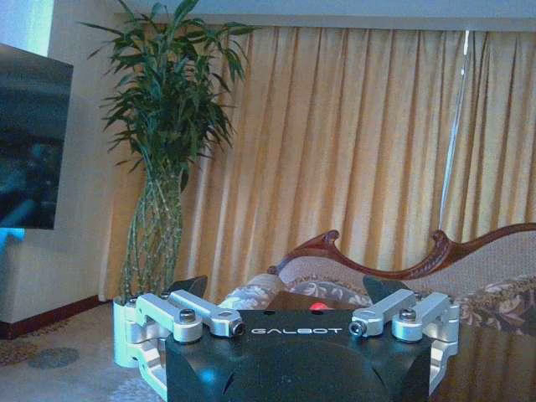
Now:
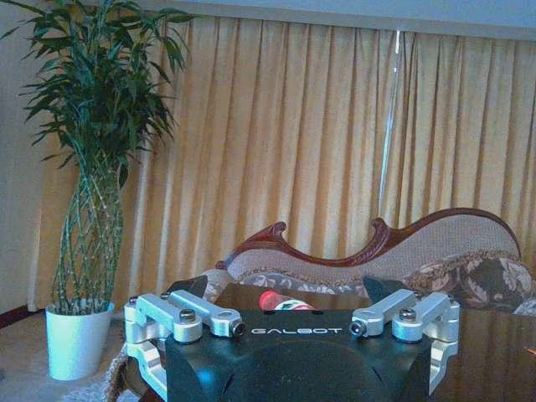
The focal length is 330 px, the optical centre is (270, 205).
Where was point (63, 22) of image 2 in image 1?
[138, 41]
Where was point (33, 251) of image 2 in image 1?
[105, 247]
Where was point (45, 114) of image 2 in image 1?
[119, 123]
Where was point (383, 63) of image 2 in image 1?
[449, 66]
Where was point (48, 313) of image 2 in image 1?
[115, 305]
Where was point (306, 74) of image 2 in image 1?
[365, 81]
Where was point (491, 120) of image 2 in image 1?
out of view
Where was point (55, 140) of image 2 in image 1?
[127, 147]
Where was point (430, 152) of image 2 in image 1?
[501, 160]
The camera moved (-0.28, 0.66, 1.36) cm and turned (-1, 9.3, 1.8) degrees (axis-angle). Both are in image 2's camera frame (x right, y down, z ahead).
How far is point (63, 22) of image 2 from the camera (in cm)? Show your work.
In image 1: (138, 41)
Lens distortion: small
With the camera's turn undone = (138, 41) rotated by (1, -9.3, -1.8) degrees = (63, 25)
Disparity in y = 25 - 22 = 3 px, too small to triangulate
Estimated depth ≈ 177.5 cm
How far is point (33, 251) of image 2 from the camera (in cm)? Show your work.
In image 1: (105, 247)
Lens distortion: small
With the camera's turn undone = (105, 247) rotated by (1, -9.3, -1.8) degrees = (33, 252)
Disparity in y = 252 - 251 = 1 px, too small to triangulate
Estimated depth ≈ 240.2 cm
